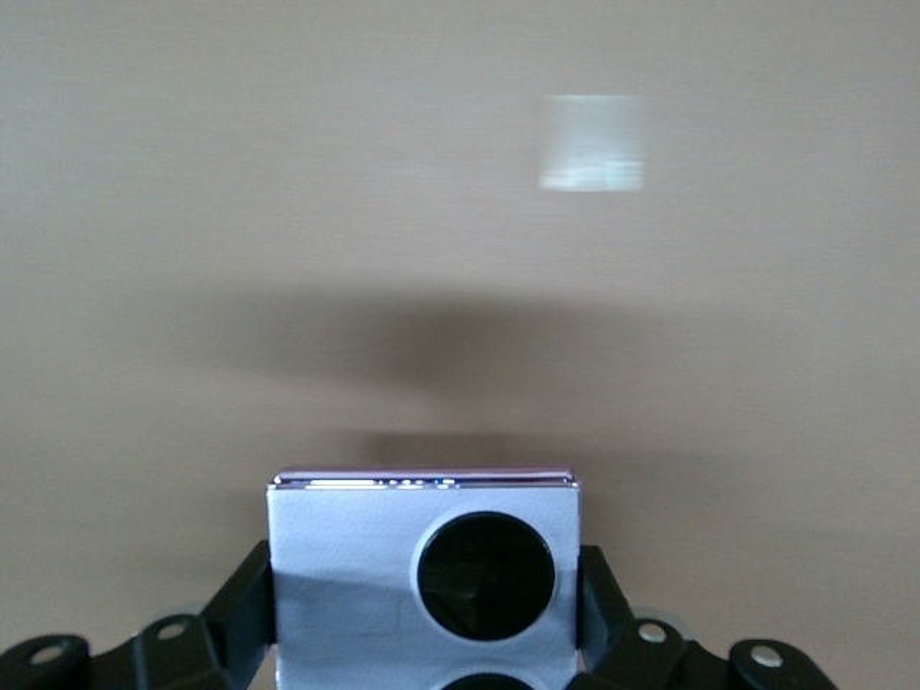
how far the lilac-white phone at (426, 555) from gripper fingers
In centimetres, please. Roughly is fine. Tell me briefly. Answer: I'd put it at 4 centimetres.
